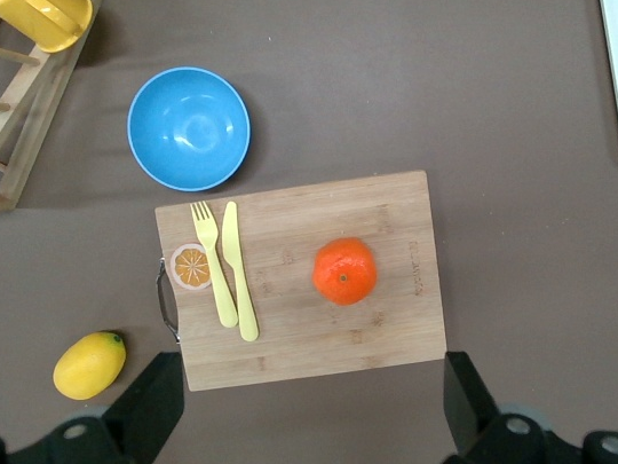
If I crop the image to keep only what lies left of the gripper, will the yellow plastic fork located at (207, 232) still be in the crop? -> Yes
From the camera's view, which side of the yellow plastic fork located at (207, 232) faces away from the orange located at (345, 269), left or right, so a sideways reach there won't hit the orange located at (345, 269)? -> Left
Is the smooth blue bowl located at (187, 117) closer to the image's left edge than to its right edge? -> Yes
